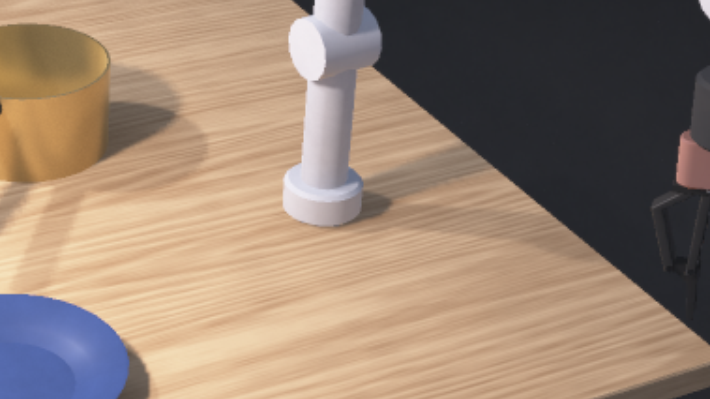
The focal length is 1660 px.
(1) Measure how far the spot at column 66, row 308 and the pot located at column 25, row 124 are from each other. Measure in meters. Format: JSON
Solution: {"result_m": 0.26}
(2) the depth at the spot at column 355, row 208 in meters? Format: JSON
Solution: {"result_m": 1.62}
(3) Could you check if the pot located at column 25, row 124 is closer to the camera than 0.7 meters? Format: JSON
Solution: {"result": false}
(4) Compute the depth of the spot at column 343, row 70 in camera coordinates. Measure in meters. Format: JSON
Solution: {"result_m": 1.54}
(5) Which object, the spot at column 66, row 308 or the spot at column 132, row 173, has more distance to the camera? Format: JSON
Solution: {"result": "spot at column 132, row 173"}
